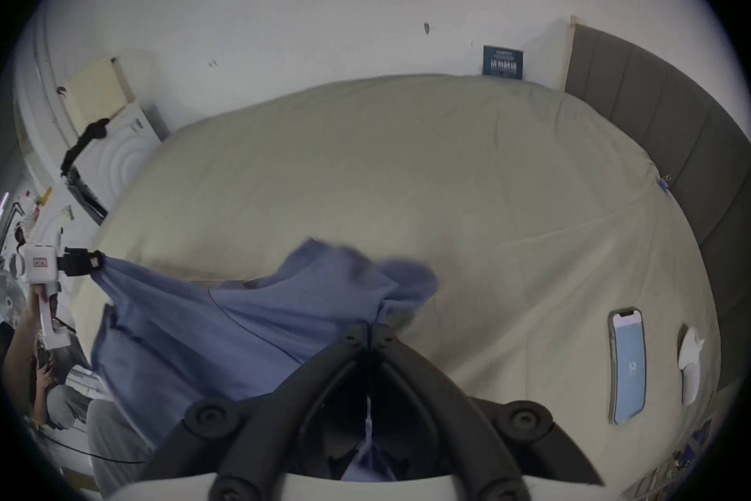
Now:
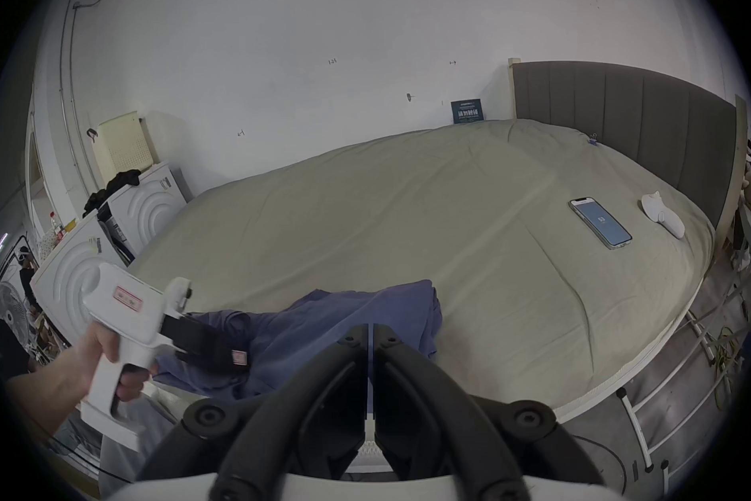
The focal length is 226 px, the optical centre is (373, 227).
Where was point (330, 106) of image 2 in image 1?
[320, 30]
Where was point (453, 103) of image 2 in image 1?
[486, 48]
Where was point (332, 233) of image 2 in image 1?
[241, 273]
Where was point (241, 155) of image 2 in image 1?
[215, 88]
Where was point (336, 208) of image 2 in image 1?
[263, 215]
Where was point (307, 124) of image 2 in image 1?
[289, 52]
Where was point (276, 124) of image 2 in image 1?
[253, 52]
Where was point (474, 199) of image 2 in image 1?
[475, 268]
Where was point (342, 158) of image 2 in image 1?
[318, 103]
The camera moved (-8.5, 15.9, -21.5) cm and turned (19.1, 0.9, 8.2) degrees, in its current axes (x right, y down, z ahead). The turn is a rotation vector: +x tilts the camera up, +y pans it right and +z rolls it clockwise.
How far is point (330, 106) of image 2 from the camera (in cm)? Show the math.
Match in image 1: (320, 30)
Lens distortion: too large to triangulate
Depth: about 107.0 cm
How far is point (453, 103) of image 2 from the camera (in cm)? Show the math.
Match in image 1: (486, 48)
Lens distortion: too large to triangulate
Depth: about 105.4 cm
